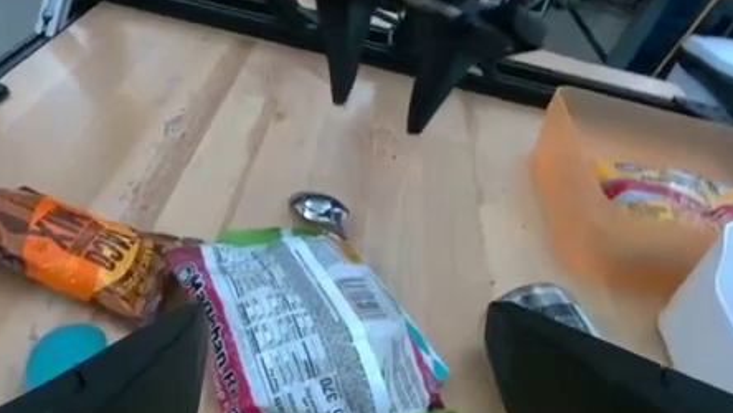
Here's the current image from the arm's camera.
Estimate how much forward motion is left before the fingertips come level with the packet located at [326, 379]. (in millimetres)
Answer: about 117 mm
Before grasping, in my camera's picture, do I need to go up or down to point straight at the packet located at [326, 379]?
Answer: down
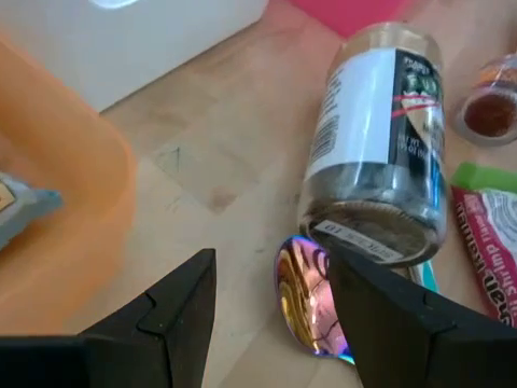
Estimate how much forward motion is left before the fingertips come level with the seasoning jar located at [501, 102]. (in millimetres)
Answer: about 117 mm
Before grasping, in my camera's picture, do I need to go up or down to point straight at the seasoning jar located at [501, 102]?
Answer: up
